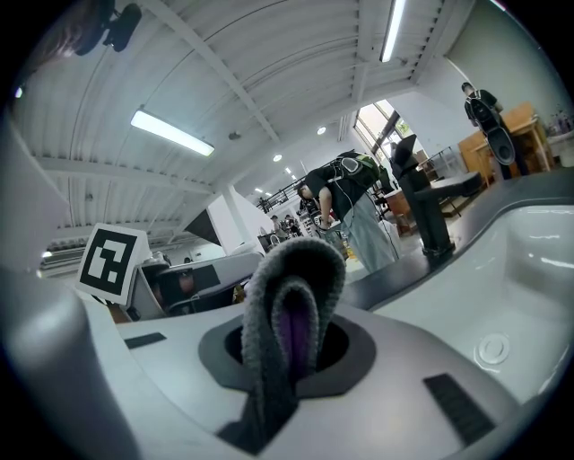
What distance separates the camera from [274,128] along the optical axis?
225.9 centimetres

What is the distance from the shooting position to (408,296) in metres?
0.15

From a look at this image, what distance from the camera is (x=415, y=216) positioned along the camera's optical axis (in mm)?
203

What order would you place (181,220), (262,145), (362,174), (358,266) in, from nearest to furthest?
(362,174), (358,266), (262,145), (181,220)

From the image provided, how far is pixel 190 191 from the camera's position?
2709 mm

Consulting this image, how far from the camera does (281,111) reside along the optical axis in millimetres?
1937

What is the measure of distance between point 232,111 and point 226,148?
771 millimetres

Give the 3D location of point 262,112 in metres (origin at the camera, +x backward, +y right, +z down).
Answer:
(-1.791, -0.461, -1.944)

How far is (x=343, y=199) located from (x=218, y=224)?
333.5 cm

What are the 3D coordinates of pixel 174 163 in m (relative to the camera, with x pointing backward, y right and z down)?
(-1.767, -1.998, -1.168)

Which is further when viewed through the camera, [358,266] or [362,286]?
[358,266]

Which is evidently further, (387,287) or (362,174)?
(362,174)

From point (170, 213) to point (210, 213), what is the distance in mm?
1125

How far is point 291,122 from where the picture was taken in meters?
2.29

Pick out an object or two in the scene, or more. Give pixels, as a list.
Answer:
- cloth (290, 322)

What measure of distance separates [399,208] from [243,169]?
3.10 meters

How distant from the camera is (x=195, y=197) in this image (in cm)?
301.7

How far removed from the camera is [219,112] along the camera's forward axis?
1.45m
